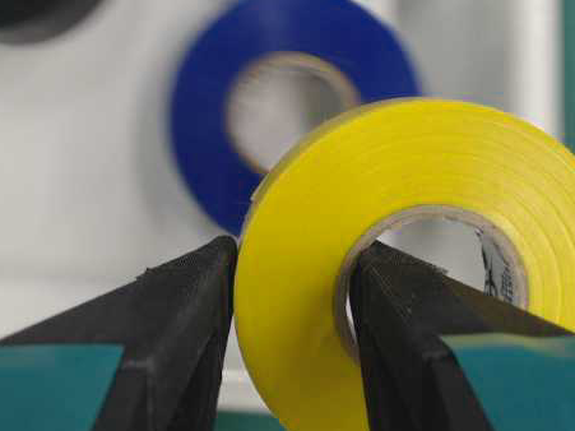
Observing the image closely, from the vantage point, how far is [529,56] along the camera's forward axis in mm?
203

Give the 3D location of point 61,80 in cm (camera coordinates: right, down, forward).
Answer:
(-7.2, -4.3, 25.6)

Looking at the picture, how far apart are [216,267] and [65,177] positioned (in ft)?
0.460

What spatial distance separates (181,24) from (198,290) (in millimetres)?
155

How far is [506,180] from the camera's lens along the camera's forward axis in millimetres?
132

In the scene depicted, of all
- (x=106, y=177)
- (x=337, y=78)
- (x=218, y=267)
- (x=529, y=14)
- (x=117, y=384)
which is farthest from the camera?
(x=106, y=177)

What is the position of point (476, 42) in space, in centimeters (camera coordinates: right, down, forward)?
(5.3, -4.9, 23.1)

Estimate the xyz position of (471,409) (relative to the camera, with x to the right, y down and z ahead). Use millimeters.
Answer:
(17, 19, 77)

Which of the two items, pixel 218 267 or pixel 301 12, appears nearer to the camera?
pixel 218 267

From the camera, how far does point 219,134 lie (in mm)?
231

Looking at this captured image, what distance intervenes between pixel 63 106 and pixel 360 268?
0.156 m

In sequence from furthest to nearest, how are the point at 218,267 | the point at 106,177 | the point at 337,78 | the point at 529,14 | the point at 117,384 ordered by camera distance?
1. the point at 106,177
2. the point at 337,78
3. the point at 529,14
4. the point at 218,267
5. the point at 117,384

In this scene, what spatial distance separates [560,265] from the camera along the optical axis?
134 millimetres

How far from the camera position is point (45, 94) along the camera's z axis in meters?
0.256

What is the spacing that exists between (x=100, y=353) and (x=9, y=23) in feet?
0.604

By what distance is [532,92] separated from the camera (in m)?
0.202

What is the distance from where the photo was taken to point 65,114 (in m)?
0.255

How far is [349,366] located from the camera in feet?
0.449

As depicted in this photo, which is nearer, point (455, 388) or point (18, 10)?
point (455, 388)

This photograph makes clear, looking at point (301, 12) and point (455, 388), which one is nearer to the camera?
point (455, 388)

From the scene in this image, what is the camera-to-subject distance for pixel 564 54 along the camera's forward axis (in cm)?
24.2

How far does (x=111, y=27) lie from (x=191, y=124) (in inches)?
1.97
